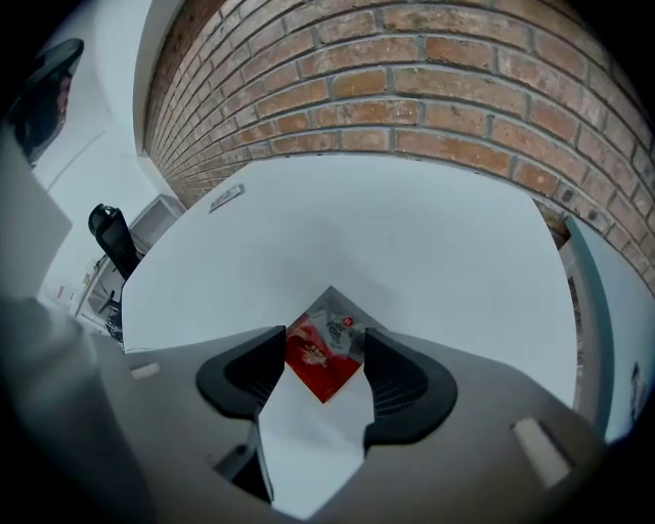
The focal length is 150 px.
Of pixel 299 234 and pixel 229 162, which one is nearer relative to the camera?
pixel 299 234

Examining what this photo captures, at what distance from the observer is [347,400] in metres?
0.079

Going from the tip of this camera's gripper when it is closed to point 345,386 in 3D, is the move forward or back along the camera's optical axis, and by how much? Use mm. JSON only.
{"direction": "back", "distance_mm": 19}

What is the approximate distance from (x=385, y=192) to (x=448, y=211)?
89mm

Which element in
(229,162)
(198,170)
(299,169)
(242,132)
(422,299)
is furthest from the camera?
(198,170)

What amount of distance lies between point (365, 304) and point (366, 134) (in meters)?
0.337

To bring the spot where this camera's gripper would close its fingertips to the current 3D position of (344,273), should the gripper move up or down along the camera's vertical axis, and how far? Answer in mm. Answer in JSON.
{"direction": "up", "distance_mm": 40}

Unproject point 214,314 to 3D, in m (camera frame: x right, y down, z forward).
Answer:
(-0.124, 0.061, 0.140)

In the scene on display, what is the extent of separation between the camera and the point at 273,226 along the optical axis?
0.677 ft

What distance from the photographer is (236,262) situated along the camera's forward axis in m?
0.180

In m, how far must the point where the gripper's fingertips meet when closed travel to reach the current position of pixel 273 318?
0.045

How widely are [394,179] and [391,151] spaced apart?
0.111 meters

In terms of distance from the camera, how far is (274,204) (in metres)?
0.244

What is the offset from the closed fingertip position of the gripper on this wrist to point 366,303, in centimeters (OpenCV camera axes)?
(3.8, -1.8, 1.2)

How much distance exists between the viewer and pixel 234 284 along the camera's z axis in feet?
0.523

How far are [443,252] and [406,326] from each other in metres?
0.083

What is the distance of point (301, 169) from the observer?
31.9cm

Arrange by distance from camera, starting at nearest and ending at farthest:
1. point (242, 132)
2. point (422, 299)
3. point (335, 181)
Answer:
point (422, 299)
point (335, 181)
point (242, 132)

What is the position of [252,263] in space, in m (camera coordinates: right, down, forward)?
(-0.090, 0.005, 0.173)

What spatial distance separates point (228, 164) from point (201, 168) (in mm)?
377

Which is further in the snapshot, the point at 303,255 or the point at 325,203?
the point at 325,203

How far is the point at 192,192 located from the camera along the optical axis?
3.626 feet

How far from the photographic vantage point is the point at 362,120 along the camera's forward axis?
0.244 metres

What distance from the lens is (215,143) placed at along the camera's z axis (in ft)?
1.568

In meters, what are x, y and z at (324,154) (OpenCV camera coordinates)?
(-0.008, -0.271, 0.350)

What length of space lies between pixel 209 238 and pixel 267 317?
0.208 metres

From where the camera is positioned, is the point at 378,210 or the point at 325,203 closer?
the point at 378,210
